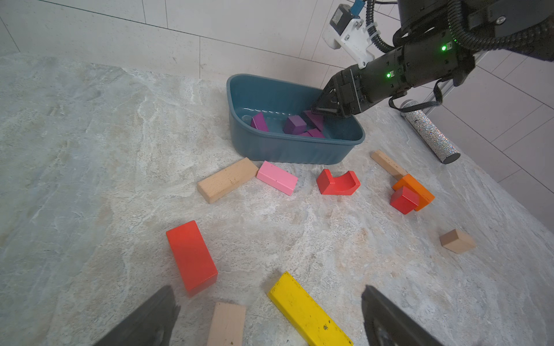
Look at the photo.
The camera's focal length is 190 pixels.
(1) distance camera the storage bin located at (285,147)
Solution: Roughly 12.6 in from the viewpoint.
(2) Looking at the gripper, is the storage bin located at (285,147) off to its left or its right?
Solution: Should be right.
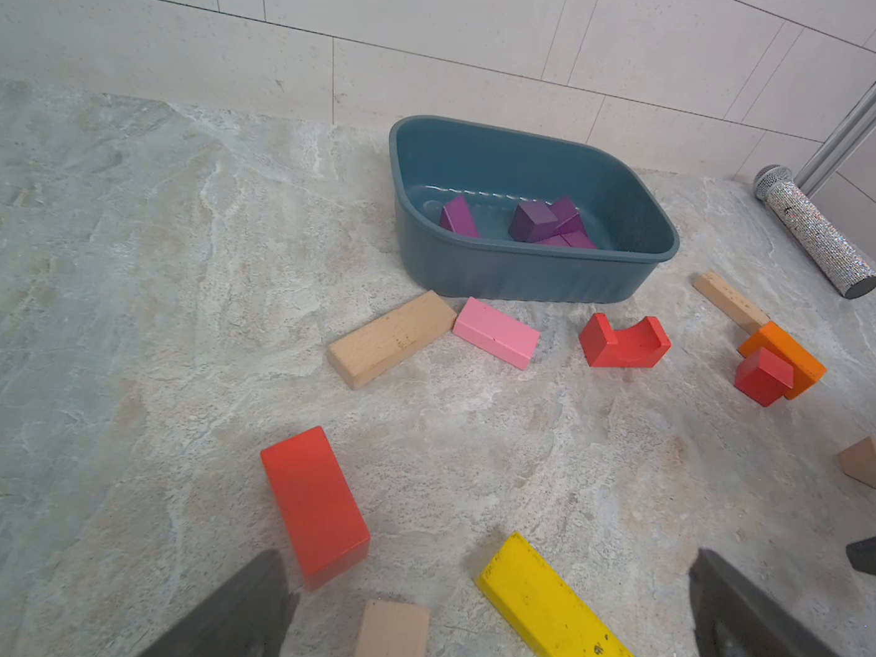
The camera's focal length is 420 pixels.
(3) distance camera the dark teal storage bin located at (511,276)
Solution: Roughly 13.4 in from the viewpoint.
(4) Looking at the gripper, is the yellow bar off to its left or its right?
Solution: Should be right.
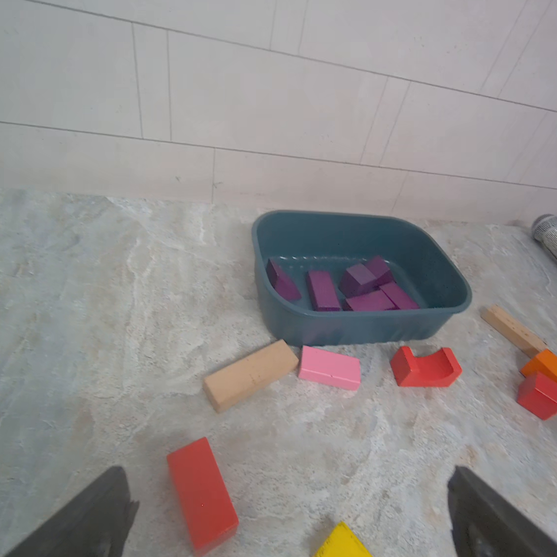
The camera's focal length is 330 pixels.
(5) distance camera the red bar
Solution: Roughly 8.8 in from the viewpoint.
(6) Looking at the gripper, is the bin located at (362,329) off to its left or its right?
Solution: Should be right.
